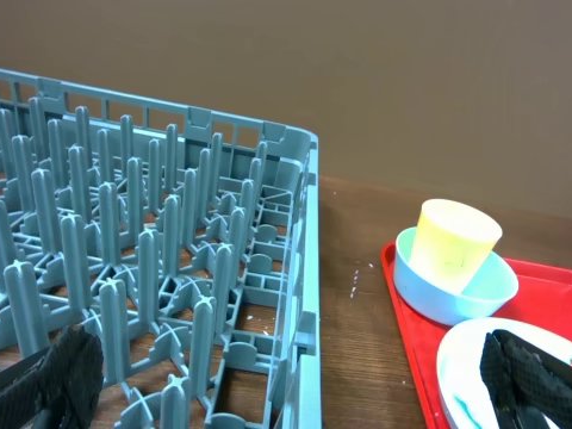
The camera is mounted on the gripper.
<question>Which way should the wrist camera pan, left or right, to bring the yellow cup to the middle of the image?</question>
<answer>right</answer>
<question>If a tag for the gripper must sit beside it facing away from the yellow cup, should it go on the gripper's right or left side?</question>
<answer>left</answer>
